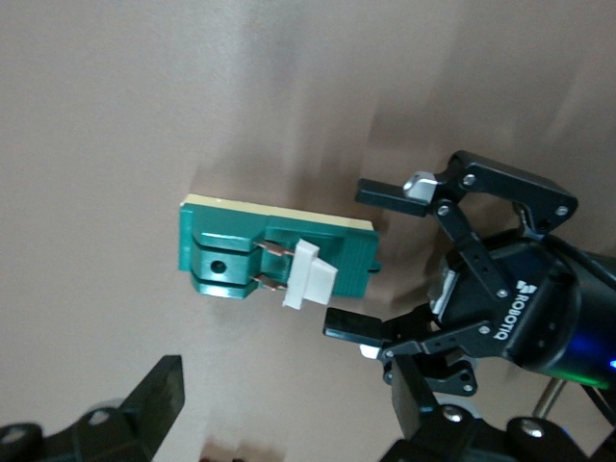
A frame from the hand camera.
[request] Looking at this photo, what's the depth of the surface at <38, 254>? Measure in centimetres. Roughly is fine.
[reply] 25 cm
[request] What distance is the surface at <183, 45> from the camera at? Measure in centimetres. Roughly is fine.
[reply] 20 cm
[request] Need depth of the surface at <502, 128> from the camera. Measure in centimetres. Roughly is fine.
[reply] 22 cm
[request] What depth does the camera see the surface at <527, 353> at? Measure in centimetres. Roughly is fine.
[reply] 19 cm
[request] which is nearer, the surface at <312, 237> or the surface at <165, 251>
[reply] The surface at <312, 237>
